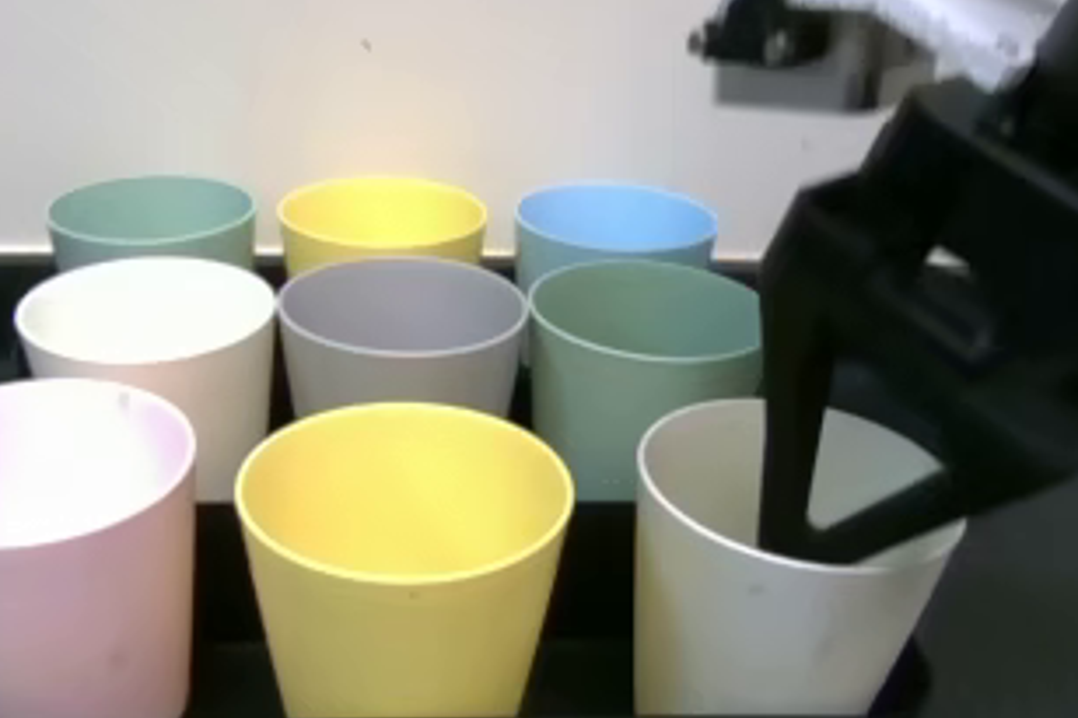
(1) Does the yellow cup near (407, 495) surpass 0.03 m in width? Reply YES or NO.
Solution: YES.
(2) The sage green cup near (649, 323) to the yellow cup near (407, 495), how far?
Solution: approx 0.132 m
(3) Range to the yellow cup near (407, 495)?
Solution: Maybe 0.289 m.
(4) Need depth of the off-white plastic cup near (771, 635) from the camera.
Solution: Looks like 0.253 m.
